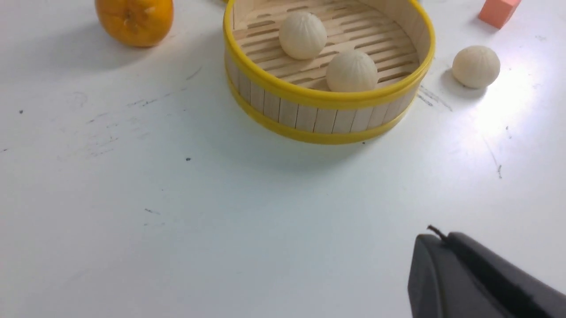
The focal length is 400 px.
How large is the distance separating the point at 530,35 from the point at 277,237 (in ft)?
1.554

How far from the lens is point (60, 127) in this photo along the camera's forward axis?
1.302 feet

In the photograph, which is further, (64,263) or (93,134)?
(93,134)

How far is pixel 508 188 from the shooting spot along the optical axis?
1.317 feet

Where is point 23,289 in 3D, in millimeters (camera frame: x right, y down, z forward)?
(-201, 96, 306)

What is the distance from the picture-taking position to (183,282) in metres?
0.319

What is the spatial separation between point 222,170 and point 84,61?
218 mm

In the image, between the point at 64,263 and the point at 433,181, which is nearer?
the point at 64,263

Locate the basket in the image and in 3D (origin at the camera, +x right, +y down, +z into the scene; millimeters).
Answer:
(329, 99), at (40, -58, 360)

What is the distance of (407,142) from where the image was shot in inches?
16.74

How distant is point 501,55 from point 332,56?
24.4 centimetres

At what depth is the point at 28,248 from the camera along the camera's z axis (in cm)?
32.5

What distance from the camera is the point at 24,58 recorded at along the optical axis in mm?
449

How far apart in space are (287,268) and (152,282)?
0.355ft

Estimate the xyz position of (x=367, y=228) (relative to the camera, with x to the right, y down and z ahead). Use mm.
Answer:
(74, 58, 360)

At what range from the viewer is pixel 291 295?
319 mm

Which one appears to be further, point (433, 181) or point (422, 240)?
point (433, 181)

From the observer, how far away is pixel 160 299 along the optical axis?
31.0 centimetres
